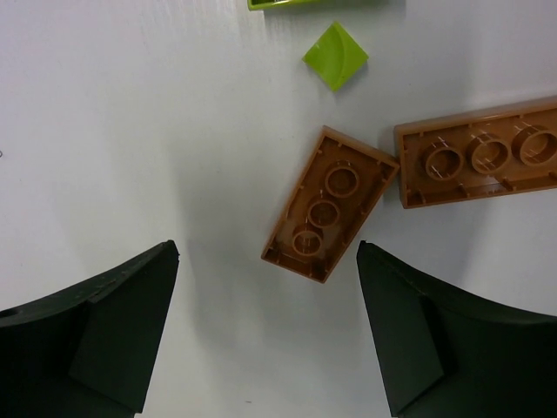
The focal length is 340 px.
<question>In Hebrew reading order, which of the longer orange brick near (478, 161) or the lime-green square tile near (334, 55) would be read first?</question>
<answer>the longer orange brick</answer>
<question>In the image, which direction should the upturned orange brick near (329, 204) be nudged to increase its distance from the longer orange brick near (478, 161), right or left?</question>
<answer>left</answer>
